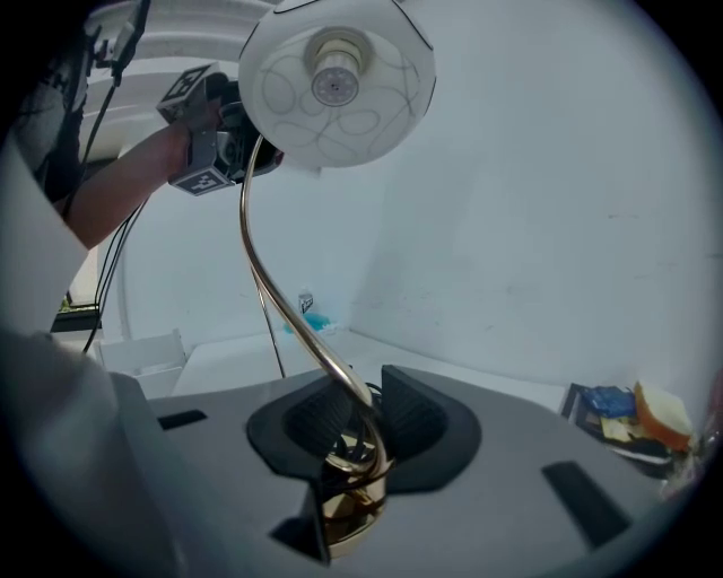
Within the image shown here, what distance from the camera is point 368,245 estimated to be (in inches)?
23.20

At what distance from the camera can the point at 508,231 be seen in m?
0.272

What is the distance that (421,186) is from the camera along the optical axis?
0.412 m

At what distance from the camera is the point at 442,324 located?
1.343ft

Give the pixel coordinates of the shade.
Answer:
[336, 85]

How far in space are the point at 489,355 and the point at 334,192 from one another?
82.7 centimetres

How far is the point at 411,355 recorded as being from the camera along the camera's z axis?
17.99 inches

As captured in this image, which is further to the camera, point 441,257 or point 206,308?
point 206,308

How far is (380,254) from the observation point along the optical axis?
0.554 meters

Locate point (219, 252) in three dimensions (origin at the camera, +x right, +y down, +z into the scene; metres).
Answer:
(-0.593, -0.131, 0.569)

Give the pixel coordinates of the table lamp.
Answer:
(304, 339)

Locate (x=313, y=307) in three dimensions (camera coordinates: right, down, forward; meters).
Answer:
(-0.252, 0.115, 0.815)

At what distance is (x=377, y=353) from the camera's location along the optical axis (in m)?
0.494

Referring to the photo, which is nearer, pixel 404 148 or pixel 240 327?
pixel 404 148

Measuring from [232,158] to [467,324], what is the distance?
1.676ft

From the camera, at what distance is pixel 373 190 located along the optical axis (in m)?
0.549

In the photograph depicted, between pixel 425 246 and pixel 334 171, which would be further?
pixel 334 171

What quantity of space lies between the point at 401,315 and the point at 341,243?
1.299ft

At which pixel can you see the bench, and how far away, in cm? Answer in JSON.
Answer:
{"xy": [225, 364], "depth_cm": 41.6}

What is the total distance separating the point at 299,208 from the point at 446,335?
32.99 inches
